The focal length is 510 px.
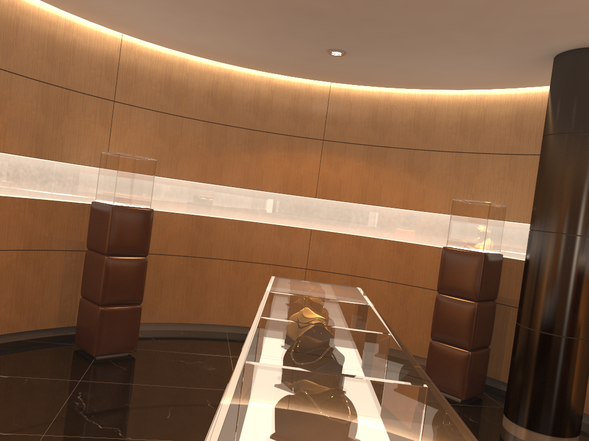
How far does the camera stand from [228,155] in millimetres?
6337

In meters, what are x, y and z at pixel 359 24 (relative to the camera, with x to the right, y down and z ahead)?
(0.55, -1.66, 4.32)

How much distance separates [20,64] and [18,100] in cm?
34

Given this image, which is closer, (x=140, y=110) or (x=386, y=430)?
(x=386, y=430)

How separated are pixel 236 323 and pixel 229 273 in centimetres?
66

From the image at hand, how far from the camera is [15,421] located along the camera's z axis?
348cm

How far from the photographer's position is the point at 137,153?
19.1 ft

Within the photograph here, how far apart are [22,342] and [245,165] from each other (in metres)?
3.13

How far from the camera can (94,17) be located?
5.05 meters

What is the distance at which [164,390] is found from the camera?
4.36 m

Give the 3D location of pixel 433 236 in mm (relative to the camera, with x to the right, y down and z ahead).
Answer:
(1678, 197, 6135)

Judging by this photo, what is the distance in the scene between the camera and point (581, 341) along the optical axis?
418 centimetres

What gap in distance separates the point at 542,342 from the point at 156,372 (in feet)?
11.2

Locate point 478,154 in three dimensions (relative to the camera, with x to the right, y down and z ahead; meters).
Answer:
(2.13, -0.77, 5.91)

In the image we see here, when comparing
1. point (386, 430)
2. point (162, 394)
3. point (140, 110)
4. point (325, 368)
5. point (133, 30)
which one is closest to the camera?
point (386, 430)

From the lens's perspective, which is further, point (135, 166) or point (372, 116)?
point (372, 116)

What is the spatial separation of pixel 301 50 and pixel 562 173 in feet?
8.98

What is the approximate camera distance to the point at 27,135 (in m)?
4.93

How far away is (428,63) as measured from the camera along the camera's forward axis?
5.13 m

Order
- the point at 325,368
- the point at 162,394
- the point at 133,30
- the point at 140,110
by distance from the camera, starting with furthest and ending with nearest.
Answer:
the point at 140,110 > the point at 133,30 > the point at 162,394 > the point at 325,368

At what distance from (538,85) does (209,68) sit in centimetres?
371

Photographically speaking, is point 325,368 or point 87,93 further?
point 87,93

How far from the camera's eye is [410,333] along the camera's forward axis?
6215 mm
